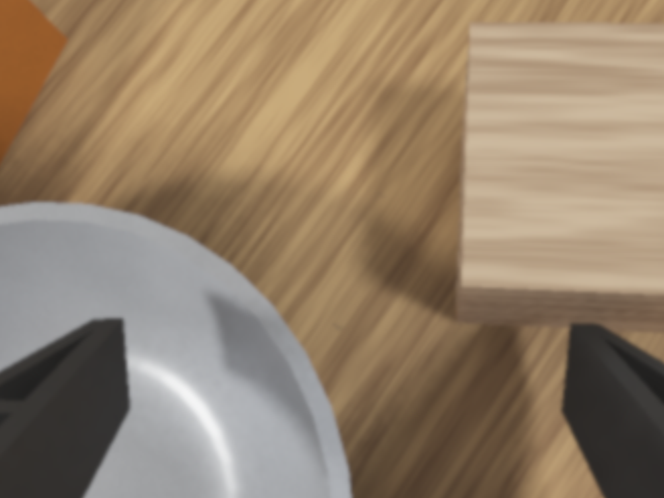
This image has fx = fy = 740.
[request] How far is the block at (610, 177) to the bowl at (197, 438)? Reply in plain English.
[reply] approx 8.4 cm
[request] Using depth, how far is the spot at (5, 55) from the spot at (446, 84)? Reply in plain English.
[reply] Best guess: 8.7 cm.
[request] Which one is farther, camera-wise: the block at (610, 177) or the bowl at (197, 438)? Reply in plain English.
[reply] That would be the bowl.
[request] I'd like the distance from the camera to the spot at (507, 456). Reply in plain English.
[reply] I'd estimate 13.0 cm.
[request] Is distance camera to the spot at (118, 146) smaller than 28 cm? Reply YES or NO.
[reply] YES
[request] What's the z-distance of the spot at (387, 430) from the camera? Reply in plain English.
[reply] 13.4 cm, roughly.
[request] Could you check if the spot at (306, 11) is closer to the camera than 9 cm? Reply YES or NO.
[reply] NO
